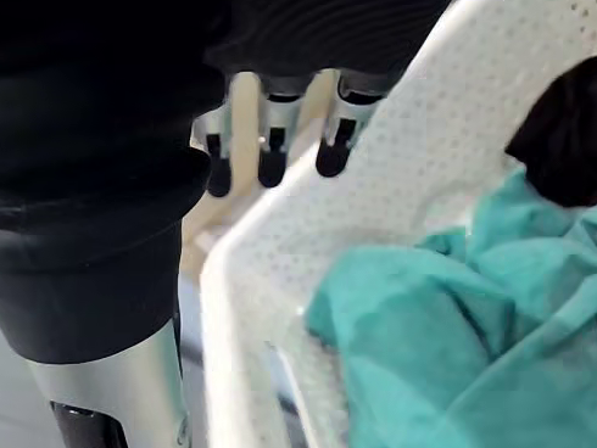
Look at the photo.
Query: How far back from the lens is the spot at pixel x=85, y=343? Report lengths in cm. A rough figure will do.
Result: approx. 6 cm
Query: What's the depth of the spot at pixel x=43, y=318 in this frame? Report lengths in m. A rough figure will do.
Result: approx. 0.05 m
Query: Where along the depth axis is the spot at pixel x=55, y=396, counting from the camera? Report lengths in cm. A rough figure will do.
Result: approx. 6 cm
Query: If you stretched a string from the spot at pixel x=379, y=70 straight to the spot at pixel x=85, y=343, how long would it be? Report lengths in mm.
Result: approx. 82 mm
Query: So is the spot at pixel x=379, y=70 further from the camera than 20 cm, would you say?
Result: no
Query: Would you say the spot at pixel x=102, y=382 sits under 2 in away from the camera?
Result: no
